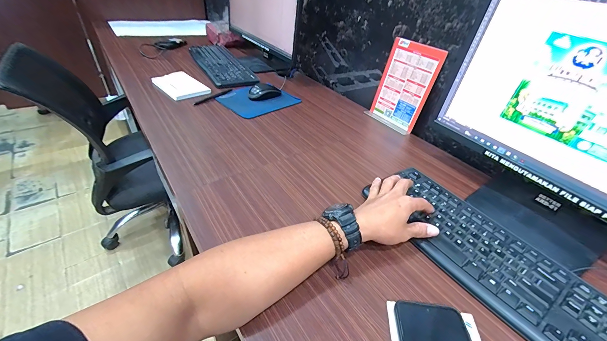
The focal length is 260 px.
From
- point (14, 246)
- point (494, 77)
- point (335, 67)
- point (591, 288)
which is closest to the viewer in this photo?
point (591, 288)

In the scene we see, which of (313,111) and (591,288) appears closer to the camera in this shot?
(591,288)

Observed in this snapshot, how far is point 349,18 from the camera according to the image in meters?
0.82

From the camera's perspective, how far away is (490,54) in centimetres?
46.2

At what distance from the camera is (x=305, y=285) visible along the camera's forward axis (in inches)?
13.55

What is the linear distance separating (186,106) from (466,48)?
27.24 inches

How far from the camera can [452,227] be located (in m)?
0.43

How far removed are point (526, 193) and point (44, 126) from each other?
9.920ft

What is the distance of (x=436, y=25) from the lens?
2.011 ft

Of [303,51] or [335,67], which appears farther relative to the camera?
[303,51]

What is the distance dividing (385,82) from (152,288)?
2.381 feet

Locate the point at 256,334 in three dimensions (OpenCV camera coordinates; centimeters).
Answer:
(-5.4, 18.6, 29.5)

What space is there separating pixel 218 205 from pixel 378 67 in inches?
24.44

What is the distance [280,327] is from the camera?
303 mm

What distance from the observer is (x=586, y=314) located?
328 mm

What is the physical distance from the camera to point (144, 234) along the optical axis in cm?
127.2

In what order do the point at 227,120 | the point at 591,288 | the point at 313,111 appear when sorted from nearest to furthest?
the point at 591,288
the point at 227,120
the point at 313,111

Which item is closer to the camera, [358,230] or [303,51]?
[358,230]

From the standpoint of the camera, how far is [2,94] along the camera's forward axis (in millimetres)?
1226

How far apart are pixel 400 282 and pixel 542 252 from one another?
0.24 meters

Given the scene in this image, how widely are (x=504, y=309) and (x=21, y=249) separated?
69.35 inches

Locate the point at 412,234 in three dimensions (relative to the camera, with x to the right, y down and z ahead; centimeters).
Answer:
(16.1, 9.5, 38.3)

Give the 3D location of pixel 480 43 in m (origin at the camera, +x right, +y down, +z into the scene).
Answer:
(0.321, -0.231, 0.472)
